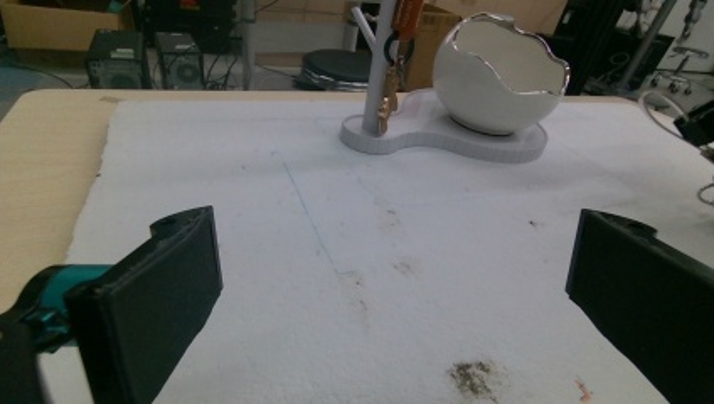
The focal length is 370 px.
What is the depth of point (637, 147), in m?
0.48
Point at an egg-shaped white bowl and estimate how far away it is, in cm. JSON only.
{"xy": [504, 56], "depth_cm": 41.1}
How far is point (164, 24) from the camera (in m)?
2.30
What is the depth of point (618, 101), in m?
0.66
